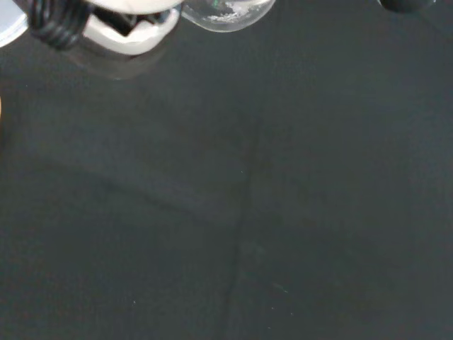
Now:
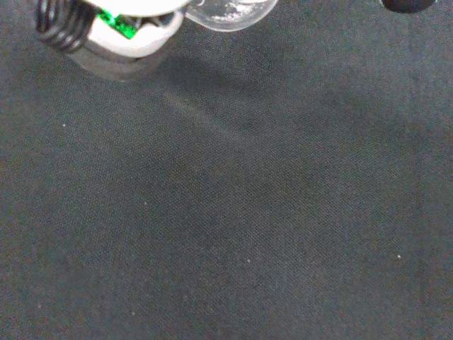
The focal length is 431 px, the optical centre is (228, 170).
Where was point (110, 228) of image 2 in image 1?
[144, 132]
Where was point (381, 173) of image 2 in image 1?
[245, 139]
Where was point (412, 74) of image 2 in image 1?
[264, 104]
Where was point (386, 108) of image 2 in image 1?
[252, 115]
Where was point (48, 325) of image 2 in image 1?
[120, 160]
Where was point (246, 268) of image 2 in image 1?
[192, 159]
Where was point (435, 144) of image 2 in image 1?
[266, 133]
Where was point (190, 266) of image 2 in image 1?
[172, 153]
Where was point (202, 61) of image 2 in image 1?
[185, 76]
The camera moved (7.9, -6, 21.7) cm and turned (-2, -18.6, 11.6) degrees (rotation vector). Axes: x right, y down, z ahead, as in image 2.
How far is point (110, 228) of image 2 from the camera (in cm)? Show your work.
In image 1: (144, 132)
Lens distortion: small
Without the rotation = (144, 132) rotated by (2, 18.6, -11.6) degrees = (277, 121)
Parallax in x = 277 - 110 = 167 px
Pixels from centre = 277 - 228 = 49 px
Depth = (focal length · move right - pixels from centre · move ahead) / parallax = (431 · 7.9 - 49 · 21.7) / 167 = (3404.9 - 1063.3) / 167 = 2341.6 / 167 = 14.0 cm
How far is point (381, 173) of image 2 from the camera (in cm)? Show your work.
In image 1: (245, 139)
Lens distortion: small
Without the rotation = (245, 139) rotated by (2, 18.6, -11.6) degrees = (383, 103)
Parallax in y = 103 - 173 = -70 px
Pixels from centre = 103 - 170 = -67 px
Depth = (focal length · move down - pixels from centre · move ahead) / parallax = (431 · (-6) - (-67) · 21.7) / (-70) = (-2586 - (-1453.9)) / (-70) = -1132.1 / (-70) = 16.2 cm
